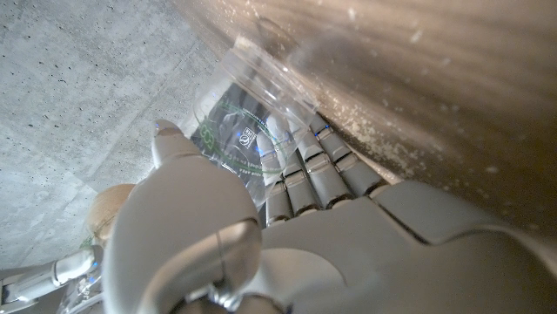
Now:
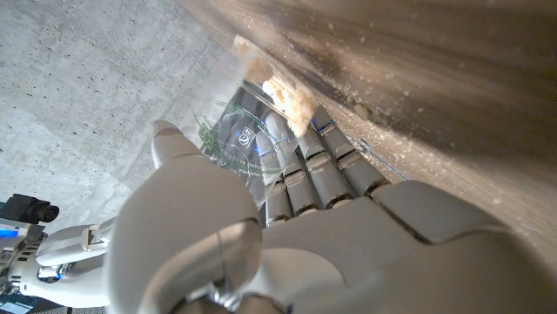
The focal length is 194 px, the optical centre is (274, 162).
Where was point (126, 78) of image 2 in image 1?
[99, 69]
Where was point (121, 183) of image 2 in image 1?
[86, 184]
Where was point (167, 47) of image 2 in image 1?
[150, 41]
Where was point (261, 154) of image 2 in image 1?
moved
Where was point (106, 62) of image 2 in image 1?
[76, 49]
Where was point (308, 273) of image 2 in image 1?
moved
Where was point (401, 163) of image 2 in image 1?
hidden
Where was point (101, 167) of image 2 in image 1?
[62, 166]
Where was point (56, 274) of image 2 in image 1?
out of view
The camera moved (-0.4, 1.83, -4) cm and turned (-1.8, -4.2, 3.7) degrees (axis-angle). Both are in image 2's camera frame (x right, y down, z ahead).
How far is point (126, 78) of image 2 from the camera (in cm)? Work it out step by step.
In image 1: (99, 69)
Lens distortion: small, but non-square pixels can throw off triangulation
Depth by eye ≈ 73.0 cm
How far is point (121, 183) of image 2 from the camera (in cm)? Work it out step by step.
In image 1: (86, 184)
Lens distortion: small
Without the rotation = (86, 184) rotated by (1.8, 4.2, -3.7) degrees = (114, 187)
Shift in x = 114 − 121 = -7 px, too small to triangulate
Depth by eye ≈ 96.0 cm
